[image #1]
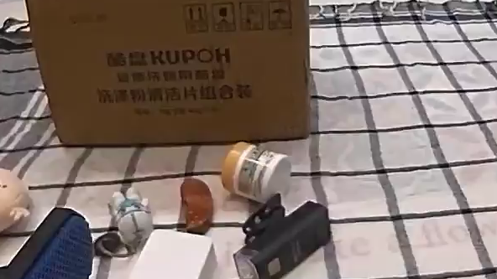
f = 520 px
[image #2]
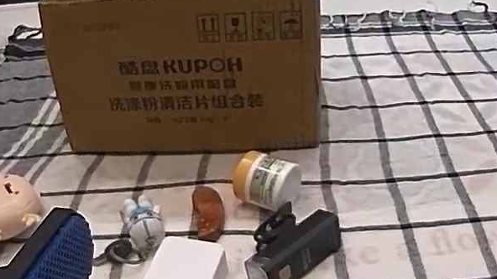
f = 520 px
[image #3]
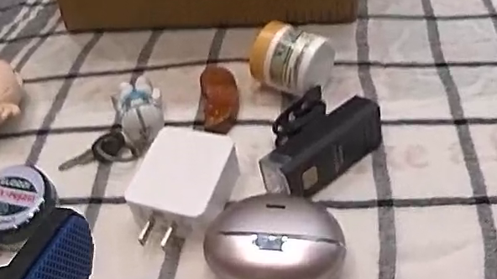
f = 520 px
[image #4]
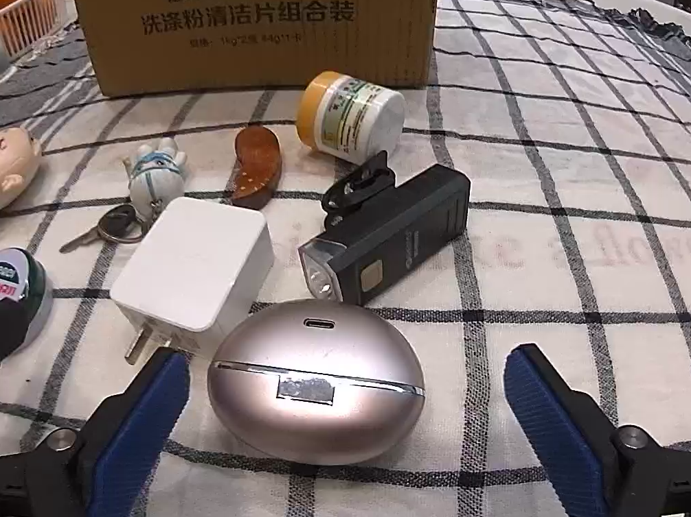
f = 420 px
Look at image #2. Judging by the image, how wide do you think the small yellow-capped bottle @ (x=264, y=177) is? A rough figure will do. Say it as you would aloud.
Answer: Five centimetres
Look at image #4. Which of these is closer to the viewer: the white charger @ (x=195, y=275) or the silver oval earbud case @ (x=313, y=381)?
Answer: The silver oval earbud case
